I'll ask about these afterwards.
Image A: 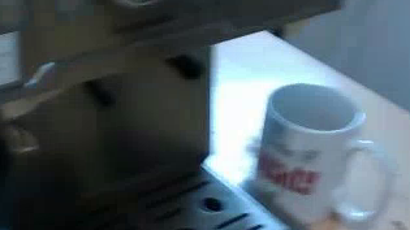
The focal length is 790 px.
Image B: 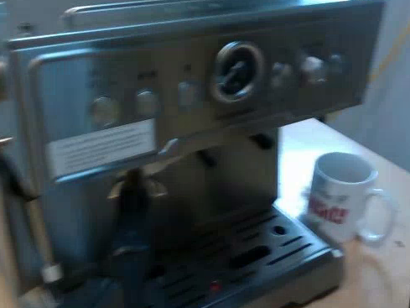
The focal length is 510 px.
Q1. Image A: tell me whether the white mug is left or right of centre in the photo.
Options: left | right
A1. right

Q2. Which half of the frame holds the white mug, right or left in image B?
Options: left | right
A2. right

